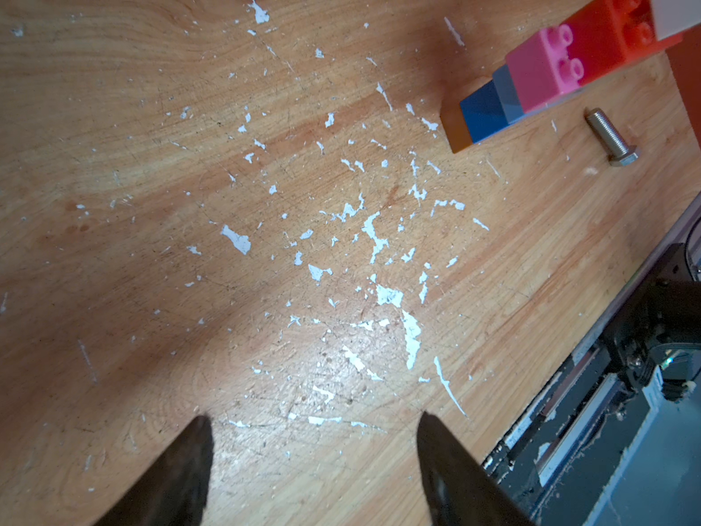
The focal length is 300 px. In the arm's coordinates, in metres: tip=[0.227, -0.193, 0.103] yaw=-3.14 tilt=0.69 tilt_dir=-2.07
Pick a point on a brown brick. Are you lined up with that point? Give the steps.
Brown brick: pixel (454, 132)
Going straight down, the gripper lands at: (255, 369)
Error right in the image ≈ 0.155 m
Error up in the image ≈ 0.162 m
Image right, in the arm's axes = (cos(yaw), sin(yaw)) = (cos(-3.14), sin(-3.14)) = (-1.000, -0.002)
Image up, in the arm's axes = (-sin(yaw), cos(yaw)) = (0.002, -1.000)
Move = error right × image right + error up × image up = 0.155 × (-1.000, -0.002) + 0.162 × (0.002, -1.000) = (-0.155, -0.162) m
Goal = tip + move = (0.227, -0.193) + (-0.155, -0.162) = (0.072, -0.355) m
Distance to move = √((-0.155)² + (-0.162)²) = 0.224 m
Lined up (within 0.02 m)? 0.224 ≥ 0.02, so no
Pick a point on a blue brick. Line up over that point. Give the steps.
Blue brick: pixel (481, 110)
Going straight down, the gripper lands at: (255, 369)
Error right in the image ≈ 0.151 m
Error up in the image ≈ 0.163 m
Image right, in the arm's axes = (cos(yaw), sin(yaw)) = (cos(-3.14), sin(-3.14)) = (-1.000, -0.002)
Image up, in the arm's axes = (-sin(yaw), cos(yaw)) = (0.002, -1.000)
Move = error right × image right + error up × image up = 0.151 × (-1.000, -0.002) + 0.163 × (0.002, -1.000) = (-0.151, -0.163) m
Goal = tip + move = (0.227, -0.193) + (-0.151, -0.163) = (0.076, -0.356) m
Distance to move = √((-0.151)² + (-0.163)²) = 0.222 m
Lined up to begin with (within 0.02 m)? 0.222 ≥ 0.02, so no
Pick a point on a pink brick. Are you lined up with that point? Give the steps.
Pink brick: pixel (546, 70)
Going straight down, the gripper lands at: (255, 369)
Error right in the image ≈ 0.126 m
Error up in the image ≈ 0.146 m
Image right, in the arm's axes = (cos(yaw), sin(yaw)) = (cos(-3.14), sin(-3.14)) = (-1.000, -0.002)
Image up, in the arm's axes = (-sin(yaw), cos(yaw)) = (0.002, -1.000)
Move = error right × image right + error up × image up = 0.126 × (-1.000, -0.002) + 0.146 × (0.002, -1.000) = (-0.126, -0.146) m
Goal = tip + move = (0.227, -0.193) + (-0.126, -0.146) = (0.101, -0.339) m
Distance to move = √((-0.126)² + (-0.146)²) = 0.193 m
Lined up (within 0.02 m)? 0.193 ≥ 0.02, so no
